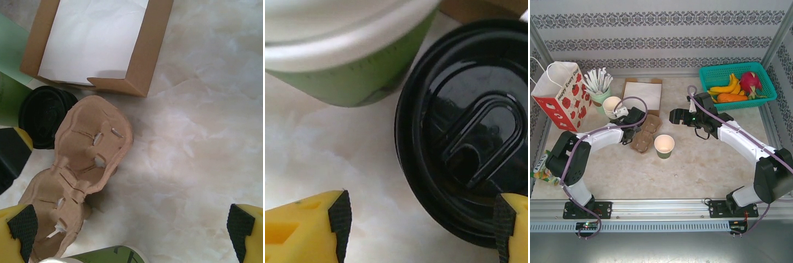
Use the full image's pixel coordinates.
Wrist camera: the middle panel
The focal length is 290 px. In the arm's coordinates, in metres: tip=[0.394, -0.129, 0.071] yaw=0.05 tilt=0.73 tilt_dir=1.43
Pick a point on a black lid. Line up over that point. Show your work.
Black lid: at (502, 132)
Spot straight below the gripper: (418, 204)
Error right in the image ≈ 0.040 m
Error up in the image ≈ 0.029 m
Image right, in the arm's axes = (cos(yaw), sin(yaw)) = (cos(0.05), sin(0.05)) = (0.999, 0.050)
Image up, in the arm's axes = (-sin(yaw), cos(yaw)) = (-0.050, 0.999)
Move = error right * image right + error up * image up = 0.040 * (0.999, 0.050) + 0.029 * (-0.050, 0.999) = (0.039, 0.031) m
New position = tip + move = (0.394, -0.129) + (0.039, 0.031) = (0.433, -0.098) m
Length of the move = sqrt(0.039^2 + 0.031^2) = 0.050 m
Lined up before moving (within 0.02 m)? 0.050 >= 0.02, so no
